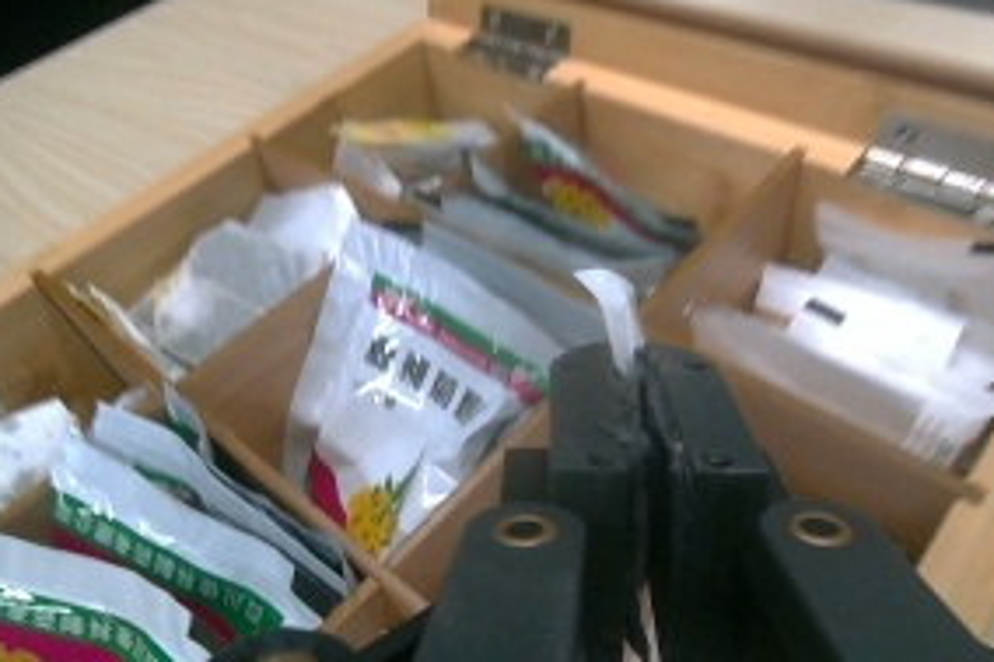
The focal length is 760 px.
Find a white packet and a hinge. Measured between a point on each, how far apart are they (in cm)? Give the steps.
White packet: pixel (68, 653), depth ≈ 13.4 cm
Hinge: pixel (974, 176), depth ≈ 17.3 cm
Difference in the image plane ≈ 20.5 cm
Depth difference = 17.3 − 13.4 = 3.9 cm
Total distance = √(difference in the image plane² + depth difference²) = √(20.5² + 3.9²) = 20.9 cm
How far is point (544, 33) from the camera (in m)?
0.235
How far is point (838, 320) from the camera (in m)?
0.182
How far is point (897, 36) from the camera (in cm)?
35.4
